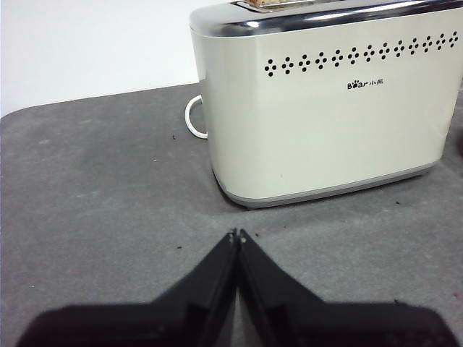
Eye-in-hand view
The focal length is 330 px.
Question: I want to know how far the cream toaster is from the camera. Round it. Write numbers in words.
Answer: Twenty-seven centimetres

